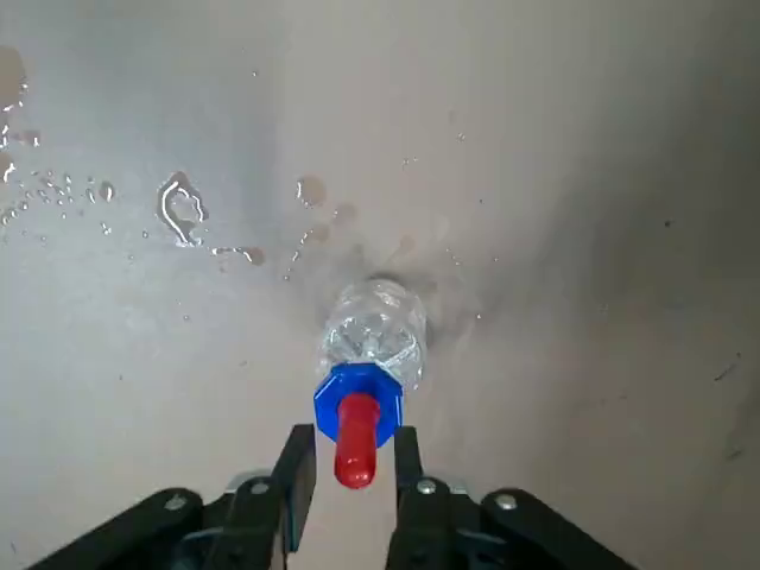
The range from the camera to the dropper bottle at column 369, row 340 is 22.3 cm.
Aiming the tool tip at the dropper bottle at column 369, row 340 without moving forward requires 0.3 cm right and 2.1 cm up.
